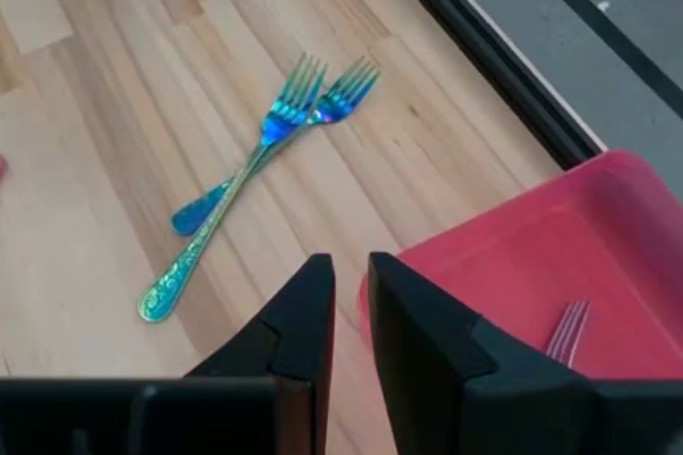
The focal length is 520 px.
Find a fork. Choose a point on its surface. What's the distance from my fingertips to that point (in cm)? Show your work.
Where the fingertips would meet: at (356, 271), depth ≈ 10.9 cm
Fork: at (290, 110), depth ≈ 36.7 cm
Ahead = object depth − fingertip depth = 36.7 − 10.9 = 25.8 cm
Right of the fingertips ≈ -2.2 cm
Down from the fingertips ≈ -7.1 cm
Total distance = √(ahead² + right² + down²) = √(25.8² + (-2.2)² + (-7.1)²) = 26.8 cm
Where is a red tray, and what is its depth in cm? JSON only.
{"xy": [593, 238], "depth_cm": 33.8}
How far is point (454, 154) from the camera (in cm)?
36.2
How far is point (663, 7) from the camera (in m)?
1.54
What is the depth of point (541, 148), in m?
0.37
